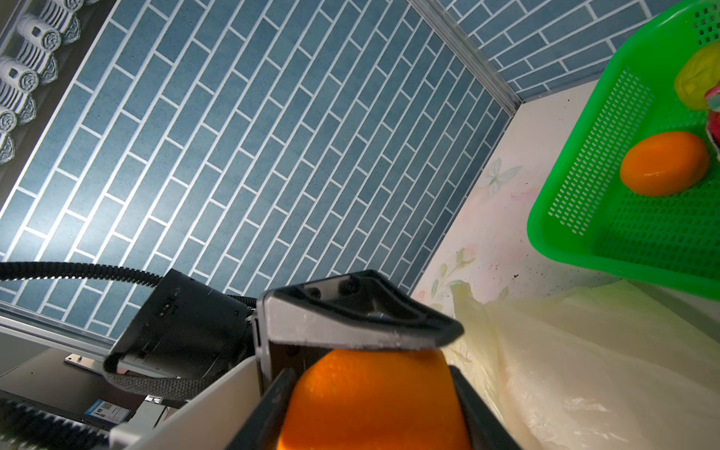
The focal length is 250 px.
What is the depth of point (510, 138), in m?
0.666
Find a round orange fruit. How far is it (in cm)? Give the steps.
Pixel: (378, 400)
Opposite edges: (290, 399), (458, 399)
Apparent span = 458 − 290 = 168 px
Physical span ≈ 5.1 cm
Depth = focal length × physical span ÷ apparent span = 250 × 5.1 ÷ 168 = 7.6 cm
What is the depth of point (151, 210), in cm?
54.4
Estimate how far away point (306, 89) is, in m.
0.592
